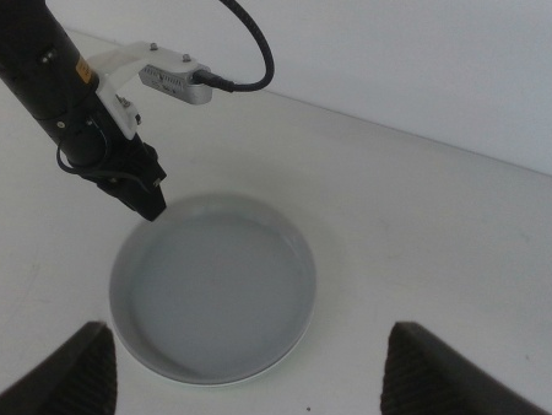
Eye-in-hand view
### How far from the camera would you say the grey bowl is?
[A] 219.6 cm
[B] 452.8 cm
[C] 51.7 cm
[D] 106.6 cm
C

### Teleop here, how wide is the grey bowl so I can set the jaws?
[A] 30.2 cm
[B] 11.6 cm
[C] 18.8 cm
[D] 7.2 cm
C

